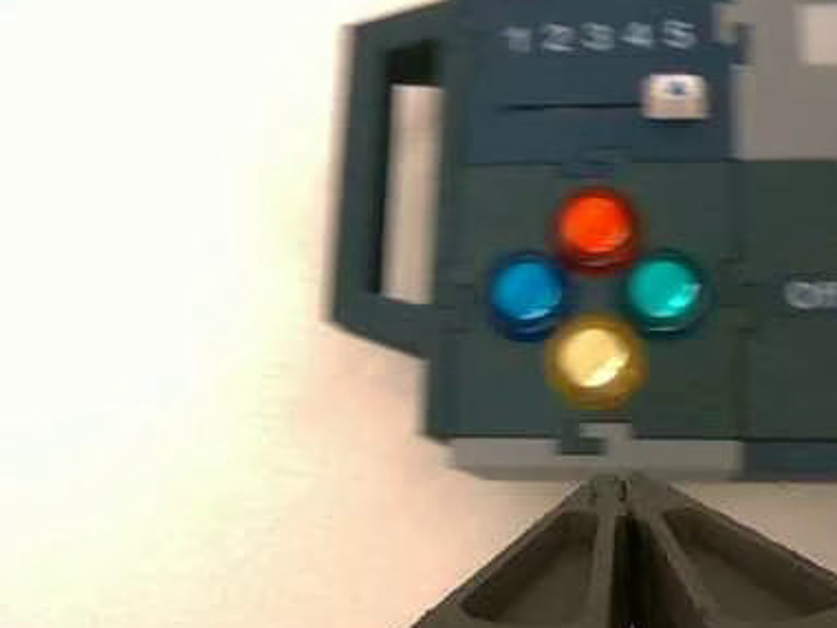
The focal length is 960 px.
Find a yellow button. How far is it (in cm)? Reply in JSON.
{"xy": [598, 355], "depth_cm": 32.4}
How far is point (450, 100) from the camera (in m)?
0.356
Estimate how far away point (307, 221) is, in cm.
44.8
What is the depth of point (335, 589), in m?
0.411
